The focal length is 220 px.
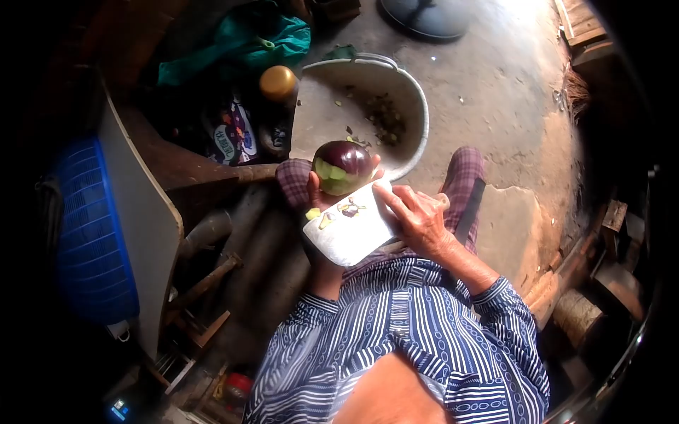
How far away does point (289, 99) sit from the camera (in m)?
0.65

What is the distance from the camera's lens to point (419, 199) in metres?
0.29

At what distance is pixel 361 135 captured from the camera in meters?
0.75

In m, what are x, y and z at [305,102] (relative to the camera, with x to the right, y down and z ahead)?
(-0.087, -0.392, 0.654)

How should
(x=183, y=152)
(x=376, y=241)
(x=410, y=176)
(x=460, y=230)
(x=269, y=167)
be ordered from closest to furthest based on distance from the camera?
(x=376, y=241)
(x=183, y=152)
(x=460, y=230)
(x=269, y=167)
(x=410, y=176)

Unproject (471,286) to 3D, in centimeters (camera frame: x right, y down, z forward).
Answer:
(23.4, 11.4, 29.3)

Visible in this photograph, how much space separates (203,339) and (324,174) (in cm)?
112.2

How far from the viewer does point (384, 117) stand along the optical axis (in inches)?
29.18

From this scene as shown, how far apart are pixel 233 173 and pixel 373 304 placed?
0.38m

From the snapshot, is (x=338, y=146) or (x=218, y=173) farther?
(x=218, y=173)

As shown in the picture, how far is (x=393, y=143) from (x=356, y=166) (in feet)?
1.80

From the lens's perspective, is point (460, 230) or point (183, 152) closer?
point (183, 152)

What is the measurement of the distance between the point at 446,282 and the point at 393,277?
105 millimetres

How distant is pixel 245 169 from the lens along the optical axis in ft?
1.66

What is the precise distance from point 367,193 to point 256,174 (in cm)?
35.3

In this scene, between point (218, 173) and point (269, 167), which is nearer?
point (218, 173)

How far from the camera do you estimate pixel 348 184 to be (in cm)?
31.4

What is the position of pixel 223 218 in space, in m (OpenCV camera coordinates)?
(-0.505, -0.003, 0.935)

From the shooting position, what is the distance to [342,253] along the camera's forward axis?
270 mm

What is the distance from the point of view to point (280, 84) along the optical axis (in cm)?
60.2

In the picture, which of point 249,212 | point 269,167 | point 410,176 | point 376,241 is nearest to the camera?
point 376,241

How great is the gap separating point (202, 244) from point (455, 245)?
834mm

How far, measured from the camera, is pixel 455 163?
0.46m
